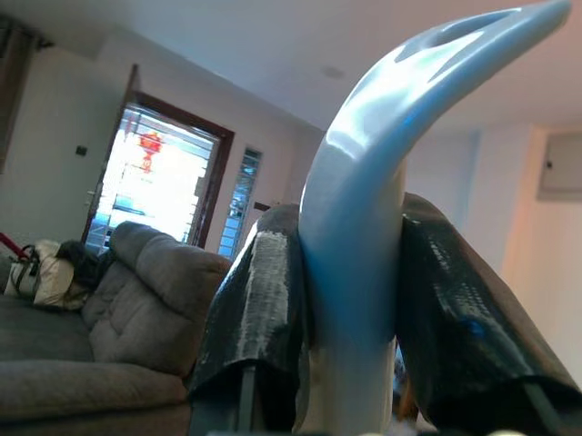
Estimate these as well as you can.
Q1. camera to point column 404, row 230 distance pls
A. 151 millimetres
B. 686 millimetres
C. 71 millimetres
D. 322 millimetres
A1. C

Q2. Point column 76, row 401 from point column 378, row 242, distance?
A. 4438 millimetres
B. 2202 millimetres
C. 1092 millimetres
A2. C

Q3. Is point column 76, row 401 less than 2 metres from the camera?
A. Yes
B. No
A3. A

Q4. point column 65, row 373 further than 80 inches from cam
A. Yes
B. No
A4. B

